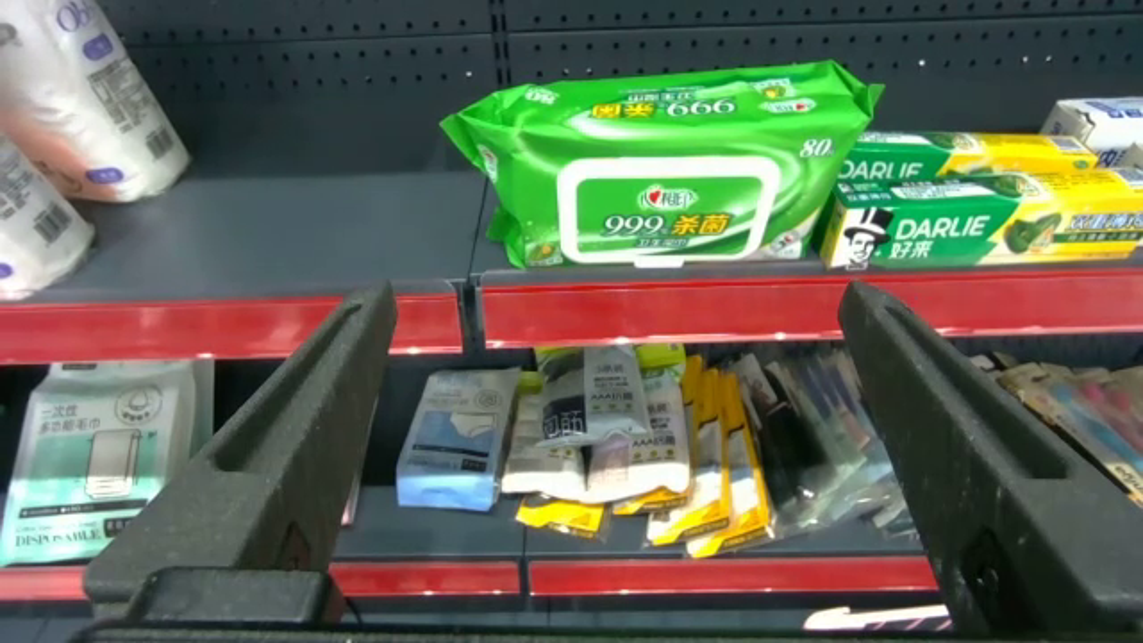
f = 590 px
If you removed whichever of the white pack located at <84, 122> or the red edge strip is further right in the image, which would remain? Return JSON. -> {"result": "the white pack"}
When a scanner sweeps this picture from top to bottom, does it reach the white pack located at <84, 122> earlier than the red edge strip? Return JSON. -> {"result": "yes"}
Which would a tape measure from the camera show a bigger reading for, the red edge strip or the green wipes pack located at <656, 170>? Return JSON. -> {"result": "the red edge strip"}
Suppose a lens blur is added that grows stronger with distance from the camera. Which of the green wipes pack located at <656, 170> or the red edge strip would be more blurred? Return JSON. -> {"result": "the red edge strip"}
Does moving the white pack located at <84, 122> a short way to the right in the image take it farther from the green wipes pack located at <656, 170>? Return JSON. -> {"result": "no"}
